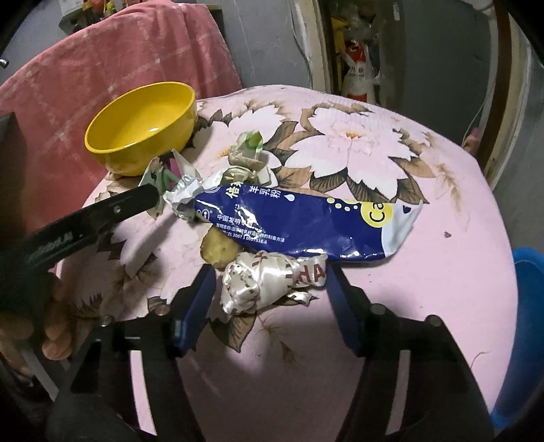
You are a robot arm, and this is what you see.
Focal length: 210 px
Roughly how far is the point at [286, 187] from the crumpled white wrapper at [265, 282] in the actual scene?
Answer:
Roughly 3.3 inches.
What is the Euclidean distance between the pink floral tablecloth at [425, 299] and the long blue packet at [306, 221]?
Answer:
Roughly 3.6 inches.
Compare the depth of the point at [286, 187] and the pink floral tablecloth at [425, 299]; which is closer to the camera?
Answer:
The pink floral tablecloth at [425, 299].
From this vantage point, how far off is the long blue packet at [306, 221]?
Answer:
Roughly 5.0 inches.
